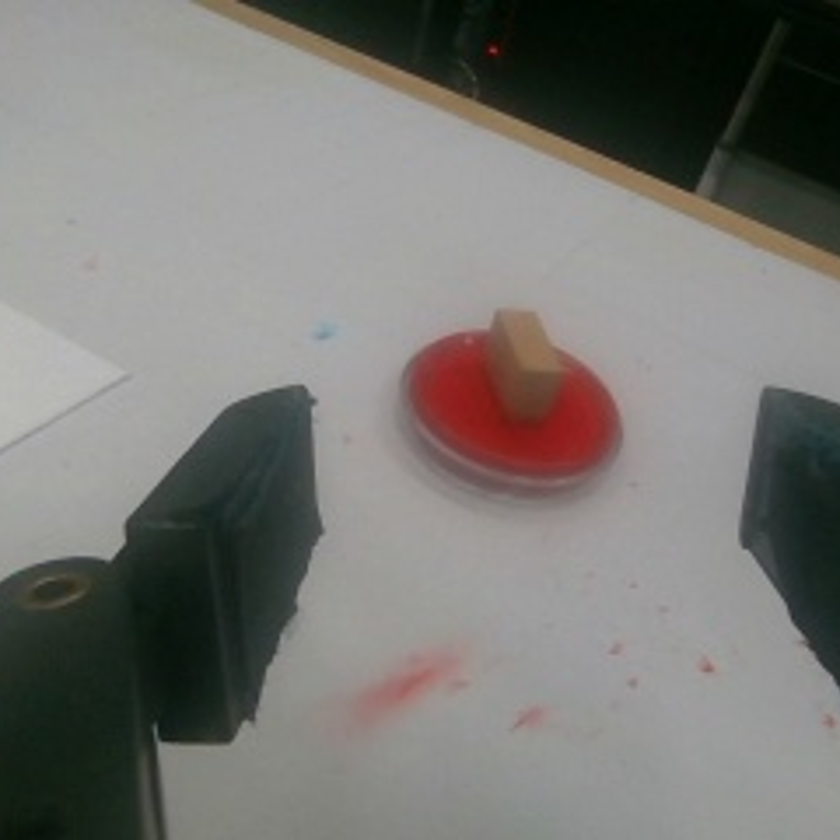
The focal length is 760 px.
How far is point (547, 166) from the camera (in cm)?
48.4
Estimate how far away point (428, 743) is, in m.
0.18
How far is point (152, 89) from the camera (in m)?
0.43
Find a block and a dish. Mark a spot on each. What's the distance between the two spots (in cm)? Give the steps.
Block: pixel (523, 362), depth ~ 24.3 cm
Dish: pixel (572, 439), depth ~ 25.7 cm
Gap in the image plane ~ 3.0 cm
Depth gap = 25.7 - 24.3 = 1.4 cm
Straight-line distance = sqrt(gap in the image plane**2 + depth gap**2) = sqrt(3.0**2 + 1.4**2) = 3.3 cm
